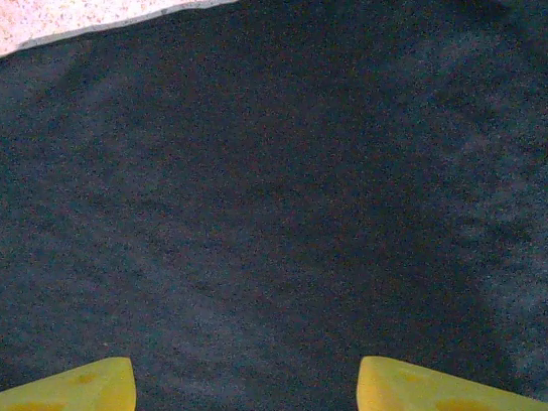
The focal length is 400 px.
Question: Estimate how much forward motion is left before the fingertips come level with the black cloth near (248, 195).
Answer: Roughly 145 mm.

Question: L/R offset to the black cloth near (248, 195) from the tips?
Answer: Right by 3 mm.

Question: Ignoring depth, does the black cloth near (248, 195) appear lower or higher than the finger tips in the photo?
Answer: Higher.

